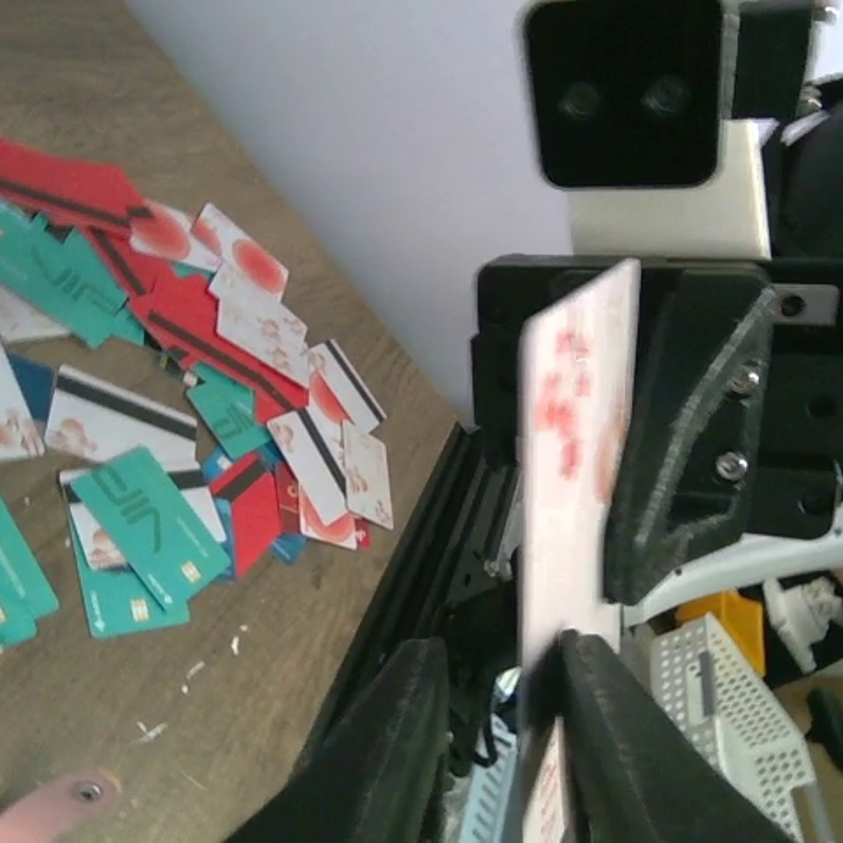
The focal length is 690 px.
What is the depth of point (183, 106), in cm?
59.9
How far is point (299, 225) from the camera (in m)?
0.665
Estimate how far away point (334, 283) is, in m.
0.667
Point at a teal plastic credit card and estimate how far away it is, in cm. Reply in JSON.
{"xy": [118, 601], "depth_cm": 34.7}
